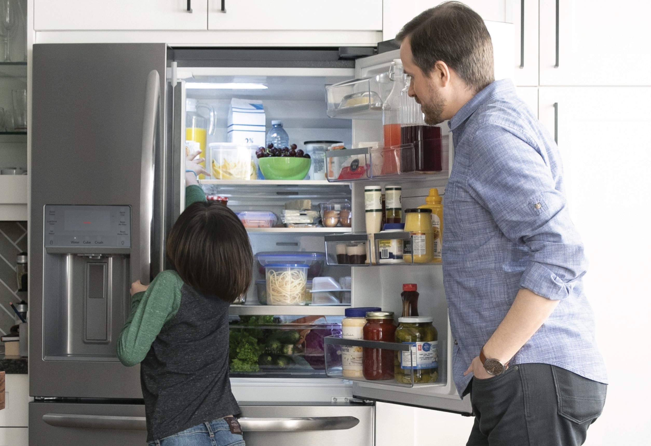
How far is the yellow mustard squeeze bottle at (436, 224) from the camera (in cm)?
173.3
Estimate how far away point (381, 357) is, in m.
1.825
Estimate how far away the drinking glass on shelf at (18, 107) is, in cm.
235.7
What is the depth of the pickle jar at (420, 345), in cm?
173.5
